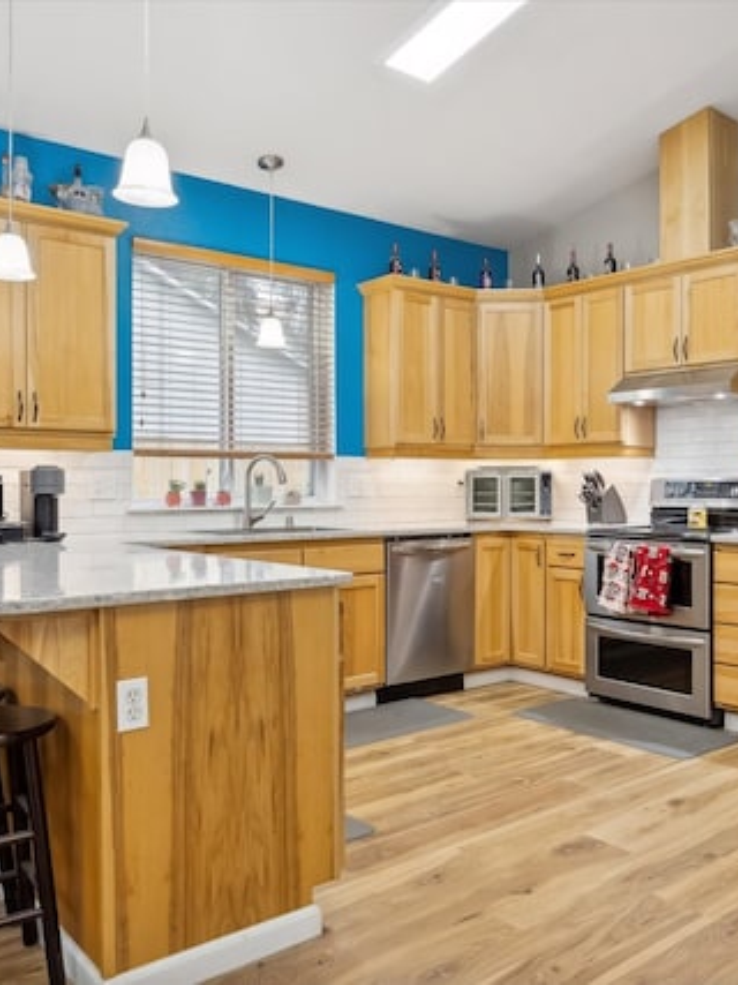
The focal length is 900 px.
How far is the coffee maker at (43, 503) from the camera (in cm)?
386.7
